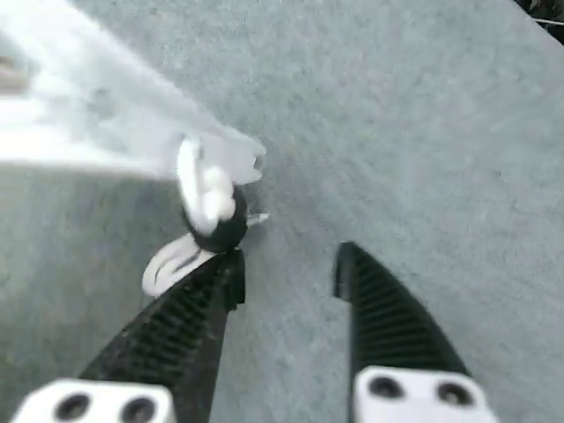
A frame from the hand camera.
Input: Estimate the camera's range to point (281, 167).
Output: ~11.4in
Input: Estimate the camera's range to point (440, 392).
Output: ~3.1in
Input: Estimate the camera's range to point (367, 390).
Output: ~3.1in
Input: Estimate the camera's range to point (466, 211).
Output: ~12.4in
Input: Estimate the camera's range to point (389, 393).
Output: ~3.1in
